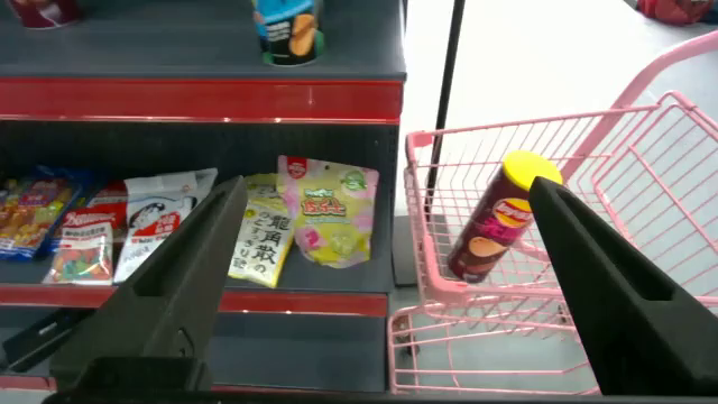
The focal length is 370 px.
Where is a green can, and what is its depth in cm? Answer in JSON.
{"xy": [290, 28], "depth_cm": 32.6}
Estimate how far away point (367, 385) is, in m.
0.911
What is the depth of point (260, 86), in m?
0.345
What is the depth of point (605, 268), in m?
0.081
